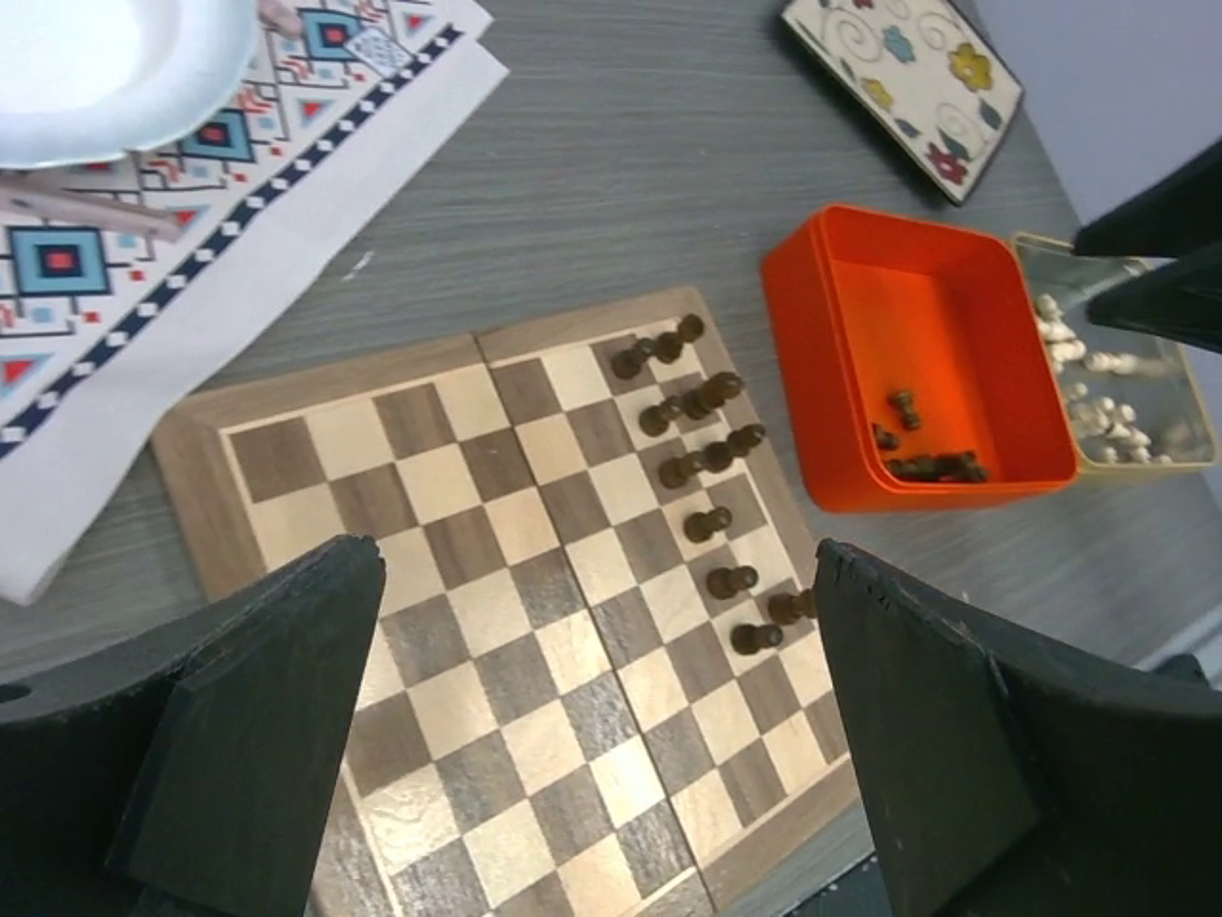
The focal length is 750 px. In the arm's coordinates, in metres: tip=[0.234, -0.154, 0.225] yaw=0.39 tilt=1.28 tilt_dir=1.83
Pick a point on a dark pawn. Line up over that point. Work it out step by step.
Dark pawn: at (749, 639)
Going straight down, the gripper lands at: (408, 659)
Error right in the picture ≈ 0.161 m
Error up in the picture ≈ 0.017 m
Picture right, in the arm's axes = (cos(yaw), sin(yaw)) = (cos(0.39), sin(0.39)) = (0.925, 0.380)
Picture up, in the arm's axes = (-sin(yaw), cos(yaw)) = (-0.380, 0.925)
Move = error right * picture right + error up * picture up = 0.161 * (0.925, 0.380) + 0.017 * (-0.380, 0.925) = (0.142, 0.077) m
New position = tip + move = (0.234, -0.154) + (0.142, 0.077) = (0.376, -0.077) m
Length of the move = sqrt(0.142^2 + 0.077^2) = 0.162 m
Lined up already (within 0.02 m)? 0.162 >= 0.02, so no
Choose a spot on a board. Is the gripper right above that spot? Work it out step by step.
Board: at (566, 744)
Going straight down, the gripper lands at: (408, 659)
Error right in the picture ≈ 0.070 m
Error up in the picture ≈ -0.032 m
Picture right, in the arm's axes = (cos(yaw), sin(yaw)) = (cos(0.39), sin(0.39)) = (0.925, 0.380)
Picture up, in the arm's axes = (-sin(yaw), cos(yaw)) = (-0.380, 0.925)
Move = error right * picture right + error up * picture up = 0.070 * (0.925, 0.380) + (-0.032) * (-0.380, 0.925) = (0.077, -0.003) m
New position = tip + move = (0.234, -0.154) + (0.077, -0.003) = (0.311, -0.157) m
Length of the move = sqrt(0.077^2 + (-0.003)^2) = 0.077 m
Lined up (within 0.02 m)? 0.077 >= 0.02, so no
